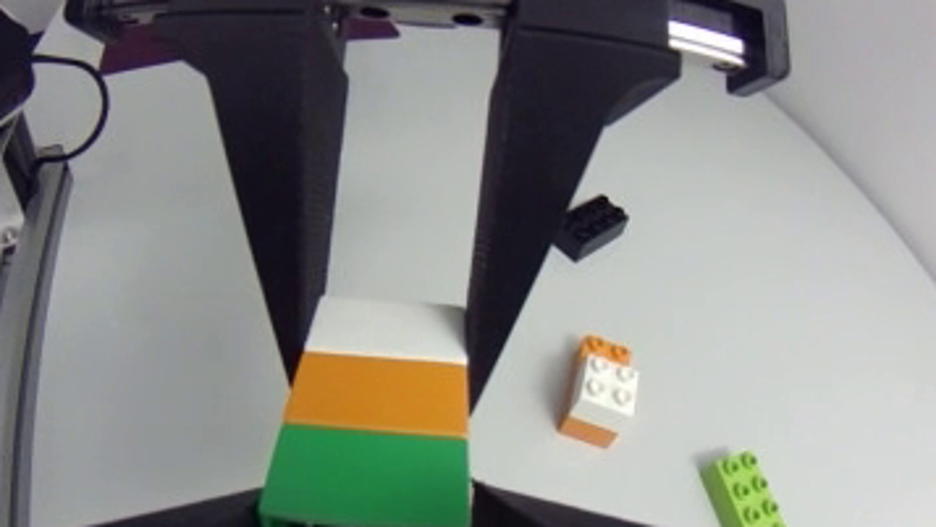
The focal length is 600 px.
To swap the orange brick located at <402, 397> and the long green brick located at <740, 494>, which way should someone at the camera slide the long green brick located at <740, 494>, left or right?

left

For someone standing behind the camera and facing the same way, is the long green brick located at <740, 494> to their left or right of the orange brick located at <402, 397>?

right

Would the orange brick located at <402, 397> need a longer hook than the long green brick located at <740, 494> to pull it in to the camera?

no

